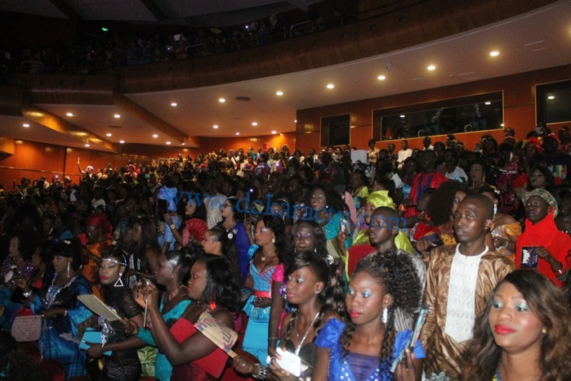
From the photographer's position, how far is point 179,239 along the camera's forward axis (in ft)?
20.6

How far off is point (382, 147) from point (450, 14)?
19.8ft

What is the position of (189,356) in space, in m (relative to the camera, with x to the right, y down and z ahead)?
(-0.55, 0.96, 2.76)

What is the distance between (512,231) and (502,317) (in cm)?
293

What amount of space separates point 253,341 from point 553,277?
249 centimetres

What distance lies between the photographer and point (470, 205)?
308 centimetres

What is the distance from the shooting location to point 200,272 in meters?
3.24

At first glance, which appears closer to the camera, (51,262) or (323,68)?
(51,262)

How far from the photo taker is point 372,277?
7.97ft

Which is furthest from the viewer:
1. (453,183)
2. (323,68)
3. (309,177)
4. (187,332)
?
(323,68)

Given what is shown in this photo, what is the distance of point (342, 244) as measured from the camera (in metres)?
4.96

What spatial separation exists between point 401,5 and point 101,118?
11.8m

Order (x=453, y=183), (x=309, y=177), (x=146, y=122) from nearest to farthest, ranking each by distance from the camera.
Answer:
(x=453, y=183) → (x=309, y=177) → (x=146, y=122)

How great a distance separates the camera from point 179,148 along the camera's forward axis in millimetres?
26031

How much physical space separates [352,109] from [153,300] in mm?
14979

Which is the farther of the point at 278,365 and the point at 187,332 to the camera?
the point at 187,332

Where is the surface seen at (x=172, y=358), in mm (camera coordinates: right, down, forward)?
(-646, 962, 2725)

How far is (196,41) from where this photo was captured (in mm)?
17172

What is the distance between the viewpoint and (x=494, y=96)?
1388 centimetres

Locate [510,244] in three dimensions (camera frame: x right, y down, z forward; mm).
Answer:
(2118, 510, 4469)

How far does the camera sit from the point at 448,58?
12102 millimetres

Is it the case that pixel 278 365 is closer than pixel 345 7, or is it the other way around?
pixel 278 365

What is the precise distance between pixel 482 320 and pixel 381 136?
1461cm
